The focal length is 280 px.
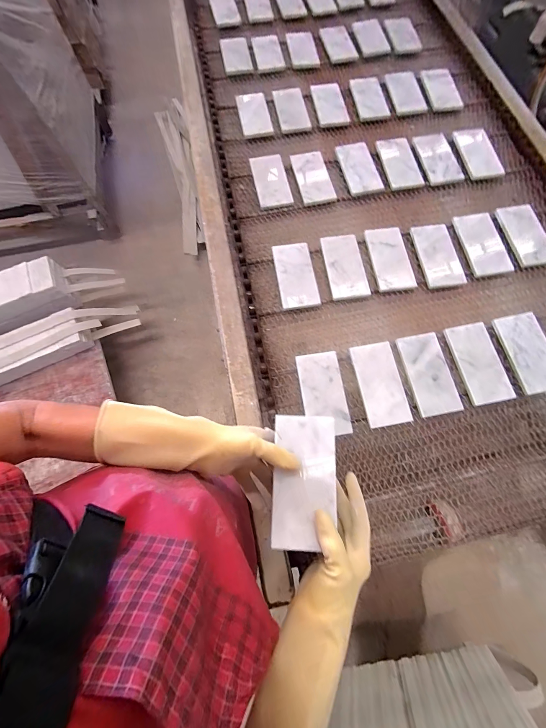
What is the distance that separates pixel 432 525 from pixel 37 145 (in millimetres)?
1782

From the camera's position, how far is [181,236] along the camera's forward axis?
171.1 centimetres

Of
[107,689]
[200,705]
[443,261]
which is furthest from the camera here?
[443,261]

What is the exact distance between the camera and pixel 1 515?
18.4cm

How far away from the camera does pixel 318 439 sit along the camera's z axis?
366 mm

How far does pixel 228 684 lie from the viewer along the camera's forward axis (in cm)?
18.4

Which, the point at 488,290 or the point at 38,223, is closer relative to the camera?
the point at 488,290

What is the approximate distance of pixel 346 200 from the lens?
2.289 ft

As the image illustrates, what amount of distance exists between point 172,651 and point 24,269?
1.423 metres

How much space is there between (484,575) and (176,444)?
1727 millimetres

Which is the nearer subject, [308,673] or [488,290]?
[308,673]

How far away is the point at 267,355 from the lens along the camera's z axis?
56.0cm

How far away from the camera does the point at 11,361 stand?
109.8cm

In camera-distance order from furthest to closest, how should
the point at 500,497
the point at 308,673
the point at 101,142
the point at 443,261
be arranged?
the point at 101,142, the point at 443,261, the point at 500,497, the point at 308,673

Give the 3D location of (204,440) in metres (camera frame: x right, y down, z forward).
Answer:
(-0.081, 0.091, 0.334)

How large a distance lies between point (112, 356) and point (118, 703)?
4.792 feet

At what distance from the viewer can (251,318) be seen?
580 millimetres

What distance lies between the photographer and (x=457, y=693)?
78.8cm

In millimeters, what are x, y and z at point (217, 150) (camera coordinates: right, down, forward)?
(-151, -582, 765)

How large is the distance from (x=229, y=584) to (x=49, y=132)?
5.297 ft

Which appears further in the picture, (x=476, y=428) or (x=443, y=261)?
(x=443, y=261)

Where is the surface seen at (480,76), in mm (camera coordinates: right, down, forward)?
(641, -888, 865)

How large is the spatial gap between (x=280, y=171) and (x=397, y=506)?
2.558 ft
